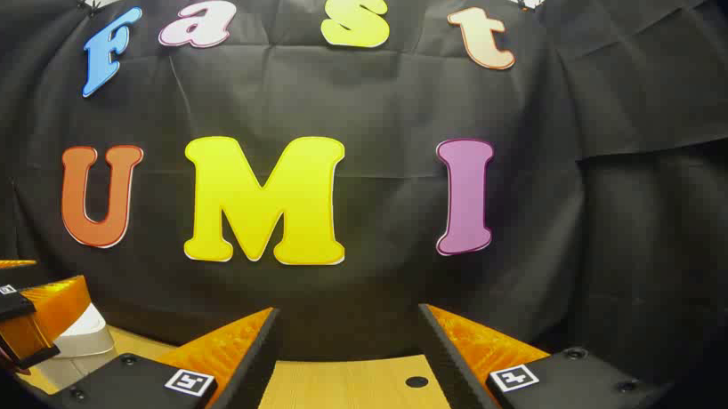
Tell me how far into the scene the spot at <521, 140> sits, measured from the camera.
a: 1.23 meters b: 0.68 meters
b
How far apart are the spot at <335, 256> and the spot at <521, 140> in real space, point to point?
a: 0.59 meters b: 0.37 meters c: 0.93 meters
a
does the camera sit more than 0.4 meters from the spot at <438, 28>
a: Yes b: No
a
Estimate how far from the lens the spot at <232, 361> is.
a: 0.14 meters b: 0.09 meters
b
